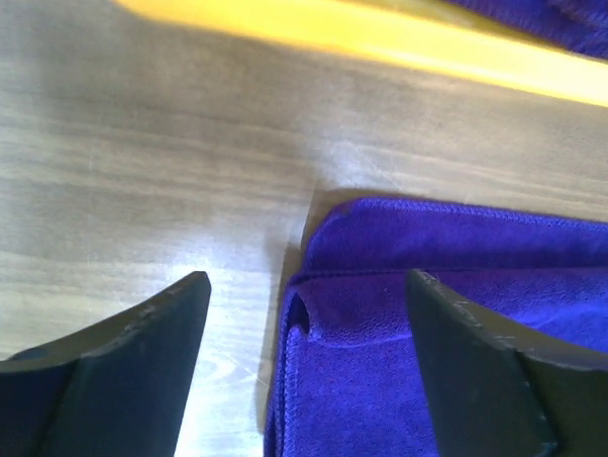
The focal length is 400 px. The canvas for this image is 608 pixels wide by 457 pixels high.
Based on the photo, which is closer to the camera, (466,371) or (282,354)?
(466,371)

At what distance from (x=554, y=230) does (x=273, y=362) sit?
0.576 ft

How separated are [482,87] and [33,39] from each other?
18.3 cm

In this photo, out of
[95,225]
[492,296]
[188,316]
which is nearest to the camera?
[188,316]

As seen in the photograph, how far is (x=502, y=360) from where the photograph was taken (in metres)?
0.076

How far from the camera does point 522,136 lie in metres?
0.197

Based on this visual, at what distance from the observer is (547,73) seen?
11.7cm

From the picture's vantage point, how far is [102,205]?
16.2 cm

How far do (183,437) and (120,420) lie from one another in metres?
0.154

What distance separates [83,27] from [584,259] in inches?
11.01

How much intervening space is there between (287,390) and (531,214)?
0.161 meters

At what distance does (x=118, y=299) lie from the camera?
179 millimetres

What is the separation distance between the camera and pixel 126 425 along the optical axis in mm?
85

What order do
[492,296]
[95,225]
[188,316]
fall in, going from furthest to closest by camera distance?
[492,296]
[95,225]
[188,316]

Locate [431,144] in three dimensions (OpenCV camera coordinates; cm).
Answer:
(6.1, -4.0, 18.7)

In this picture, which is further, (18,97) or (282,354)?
(282,354)

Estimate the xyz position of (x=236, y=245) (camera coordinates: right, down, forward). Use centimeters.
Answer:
(-3.1, 0.7, 18.2)

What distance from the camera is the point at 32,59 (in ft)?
0.456

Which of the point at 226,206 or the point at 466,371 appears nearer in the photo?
the point at 466,371

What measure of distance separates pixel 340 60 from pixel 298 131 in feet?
0.112

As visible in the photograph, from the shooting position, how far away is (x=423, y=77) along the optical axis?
174 millimetres

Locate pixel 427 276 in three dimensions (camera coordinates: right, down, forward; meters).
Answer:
(0.043, 0.016, 0.136)

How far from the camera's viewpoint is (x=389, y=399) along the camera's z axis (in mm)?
214
